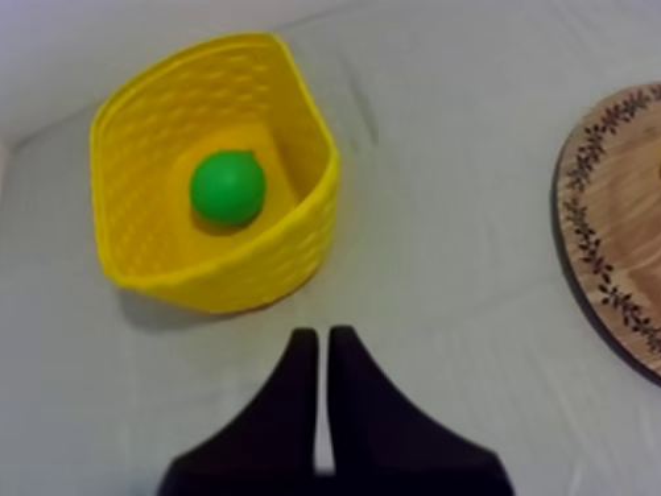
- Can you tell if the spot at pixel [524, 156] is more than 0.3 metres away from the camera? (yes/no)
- yes
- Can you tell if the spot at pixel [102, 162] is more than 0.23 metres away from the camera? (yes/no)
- yes
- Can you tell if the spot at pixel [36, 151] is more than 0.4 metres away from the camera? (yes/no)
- yes
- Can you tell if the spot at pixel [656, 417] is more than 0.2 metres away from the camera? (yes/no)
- yes
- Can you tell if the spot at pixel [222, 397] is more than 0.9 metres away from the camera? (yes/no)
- no
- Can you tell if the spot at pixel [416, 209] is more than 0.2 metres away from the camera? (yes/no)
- yes
